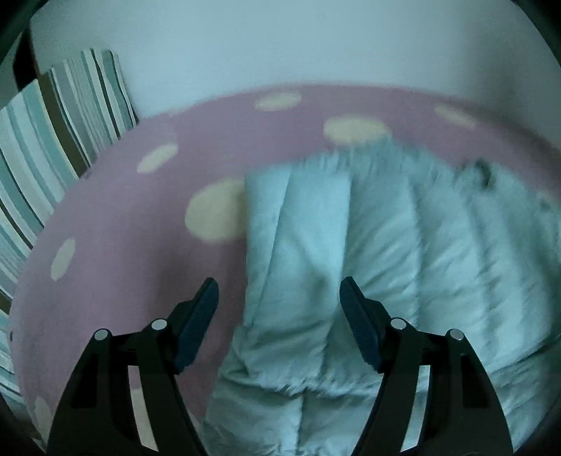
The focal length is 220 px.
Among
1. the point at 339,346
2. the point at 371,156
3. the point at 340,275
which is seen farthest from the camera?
the point at 371,156

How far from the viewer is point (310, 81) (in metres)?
0.499

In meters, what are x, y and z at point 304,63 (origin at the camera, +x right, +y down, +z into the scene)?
(0.066, -0.445, 0.462)

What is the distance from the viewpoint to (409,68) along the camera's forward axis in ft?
1.247

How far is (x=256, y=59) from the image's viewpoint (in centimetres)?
47.7

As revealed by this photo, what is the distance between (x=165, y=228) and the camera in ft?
0.752

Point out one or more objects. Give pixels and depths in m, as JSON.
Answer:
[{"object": "padded jacket", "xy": [367, 245], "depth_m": 0.148}, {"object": "bed", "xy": [133, 217], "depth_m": 0.258}]

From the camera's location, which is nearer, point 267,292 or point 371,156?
point 267,292

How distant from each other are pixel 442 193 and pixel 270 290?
17.8cm

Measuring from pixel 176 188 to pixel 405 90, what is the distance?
59.0 centimetres

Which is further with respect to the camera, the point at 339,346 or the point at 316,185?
the point at 316,185

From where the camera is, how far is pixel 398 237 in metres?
0.147

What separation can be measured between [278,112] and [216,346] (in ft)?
1.296

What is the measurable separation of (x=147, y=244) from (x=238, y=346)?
0.562 feet

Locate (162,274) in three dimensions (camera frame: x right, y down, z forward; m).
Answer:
(-0.117, 0.046, 0.189)

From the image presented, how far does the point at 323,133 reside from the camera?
29.9 centimetres

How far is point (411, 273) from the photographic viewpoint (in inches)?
4.99

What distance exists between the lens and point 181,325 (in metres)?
0.071
